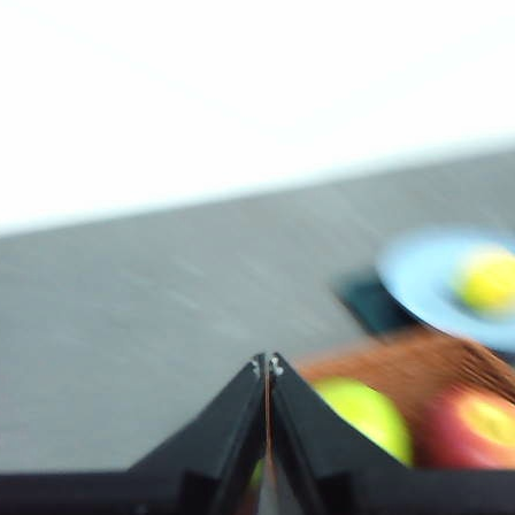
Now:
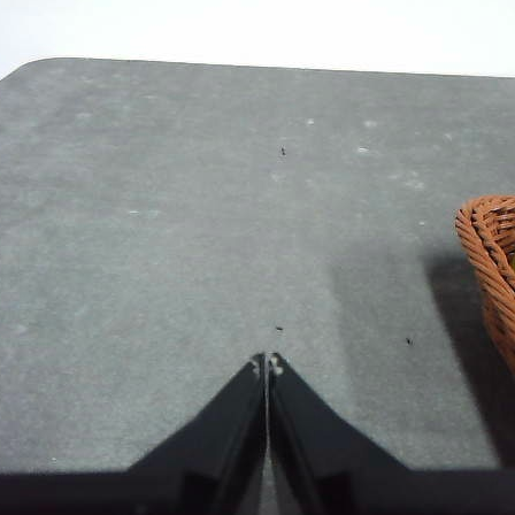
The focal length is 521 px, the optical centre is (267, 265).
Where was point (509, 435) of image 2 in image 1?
out of view
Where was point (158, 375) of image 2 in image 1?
out of view
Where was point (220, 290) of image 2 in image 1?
hidden
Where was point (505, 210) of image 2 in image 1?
hidden
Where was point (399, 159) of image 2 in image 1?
[214, 301]
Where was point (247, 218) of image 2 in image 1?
[90, 414]
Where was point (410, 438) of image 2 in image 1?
out of view
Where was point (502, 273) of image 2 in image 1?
hidden
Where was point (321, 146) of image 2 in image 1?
[147, 305]
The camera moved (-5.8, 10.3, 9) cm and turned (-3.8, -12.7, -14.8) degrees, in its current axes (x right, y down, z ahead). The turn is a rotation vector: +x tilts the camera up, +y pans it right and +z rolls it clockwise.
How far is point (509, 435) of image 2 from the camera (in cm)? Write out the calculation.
Match in image 1: out of view, so can't triangulate
Depth by eye ≈ 24.7 cm
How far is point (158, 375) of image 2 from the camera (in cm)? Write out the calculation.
Match in image 1: out of view, so can't triangulate
Depth by eye ≈ 26.7 cm
